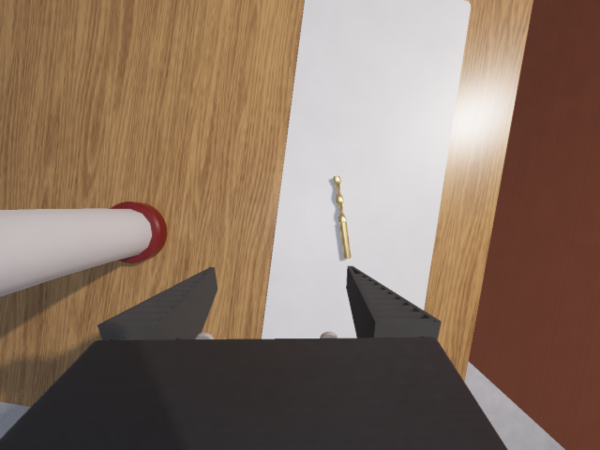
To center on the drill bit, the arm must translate right.
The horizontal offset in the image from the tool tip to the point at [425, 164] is 0.191 m to the right.
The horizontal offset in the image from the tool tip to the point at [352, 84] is 0.085 m to the right.
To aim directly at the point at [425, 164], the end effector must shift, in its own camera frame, up.
